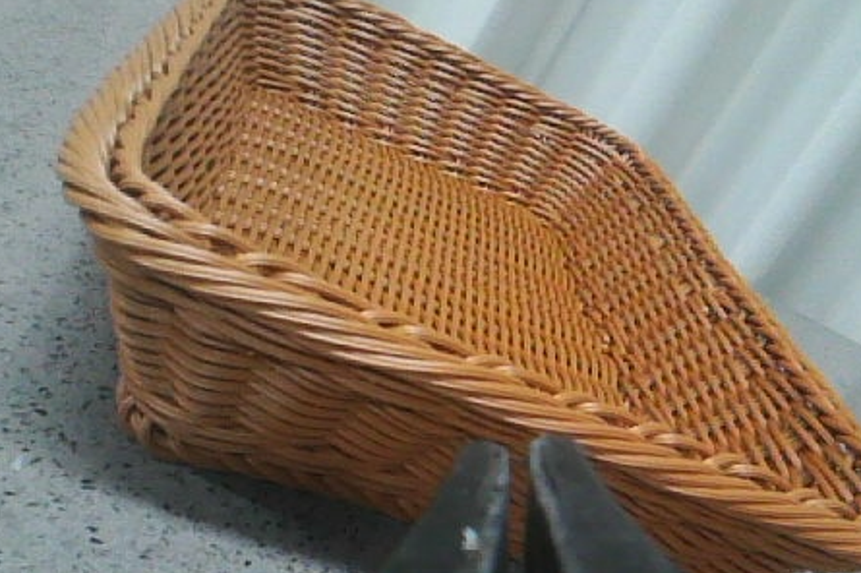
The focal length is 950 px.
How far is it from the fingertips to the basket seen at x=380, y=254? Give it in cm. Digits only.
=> 25.3
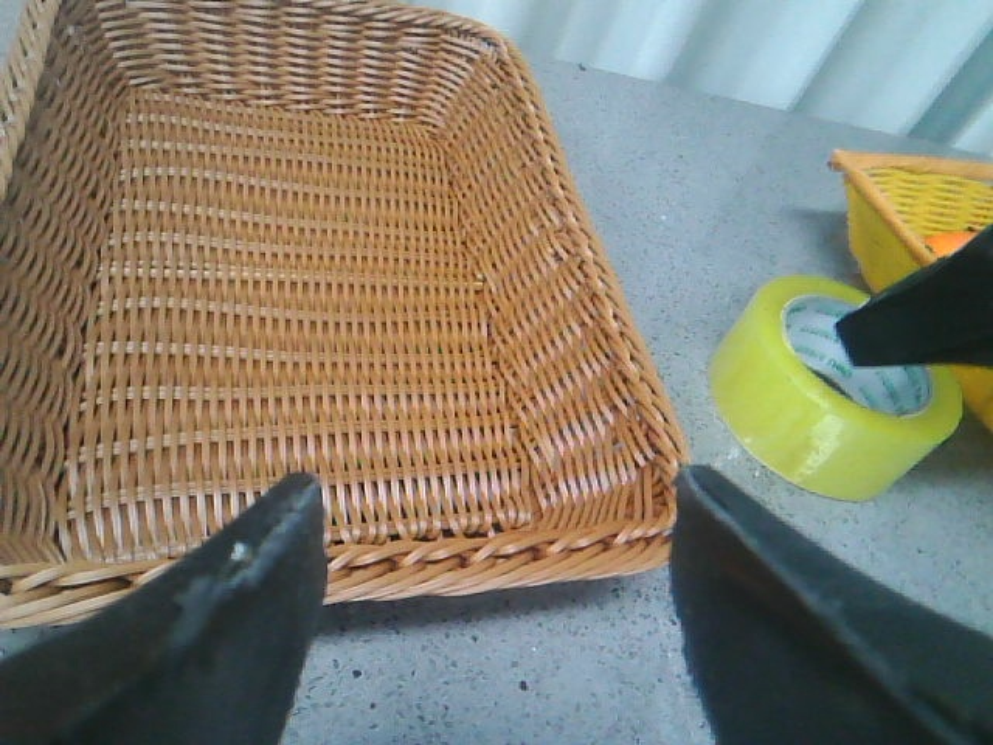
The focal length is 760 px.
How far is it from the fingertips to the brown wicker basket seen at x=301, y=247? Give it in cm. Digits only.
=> 26.6
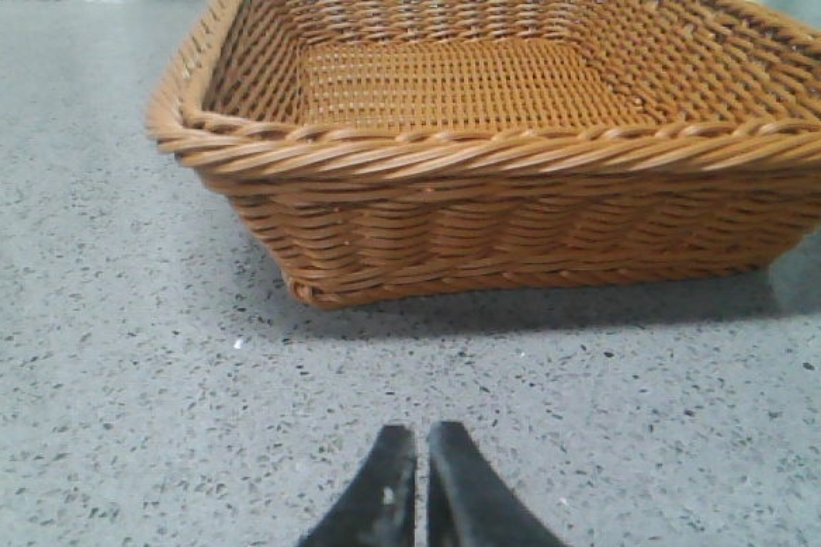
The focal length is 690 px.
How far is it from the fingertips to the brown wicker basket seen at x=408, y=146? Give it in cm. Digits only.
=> 9.0
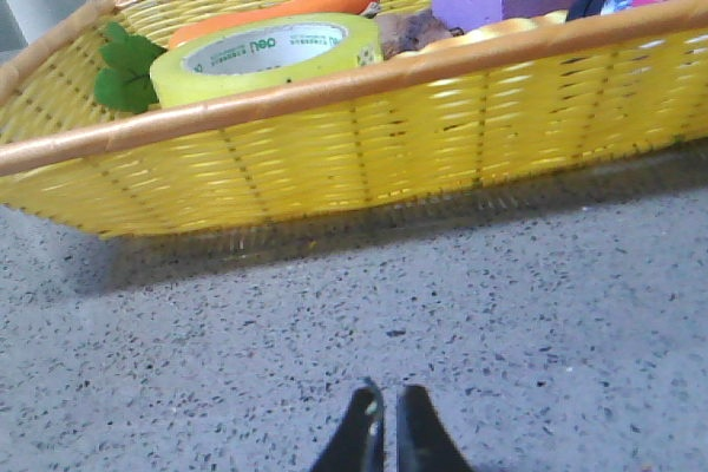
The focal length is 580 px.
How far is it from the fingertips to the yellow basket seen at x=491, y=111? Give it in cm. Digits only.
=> 12.8
